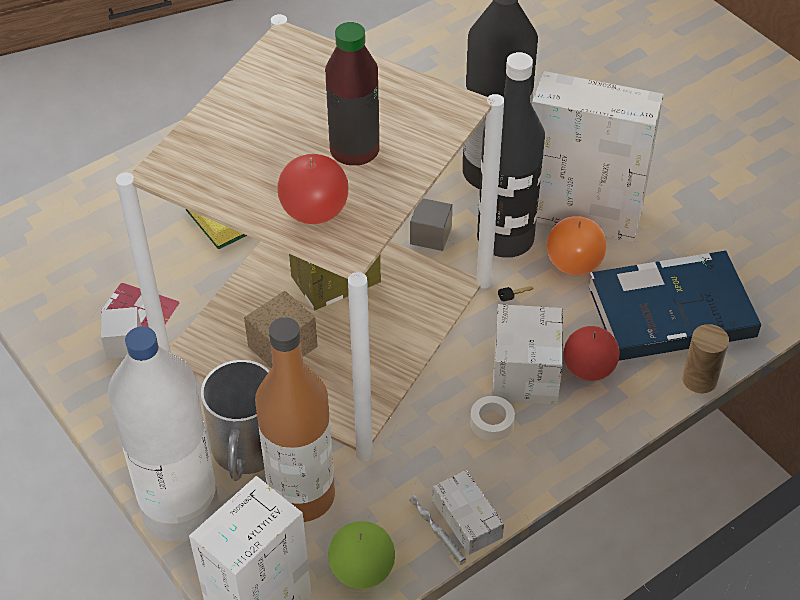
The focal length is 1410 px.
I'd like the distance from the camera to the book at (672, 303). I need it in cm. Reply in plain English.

The depth is 176 cm.

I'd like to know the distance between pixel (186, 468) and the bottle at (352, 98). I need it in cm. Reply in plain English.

It comes to 42 cm.

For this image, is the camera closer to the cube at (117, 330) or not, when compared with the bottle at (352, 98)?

No

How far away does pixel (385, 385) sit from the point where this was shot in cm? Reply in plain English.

Somewhere near 170 cm.

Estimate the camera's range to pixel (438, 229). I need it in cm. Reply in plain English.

It's about 182 cm away.

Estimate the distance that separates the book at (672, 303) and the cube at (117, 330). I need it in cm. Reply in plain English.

That's roughly 69 cm.

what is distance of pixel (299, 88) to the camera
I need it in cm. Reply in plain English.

Approximately 158 cm.

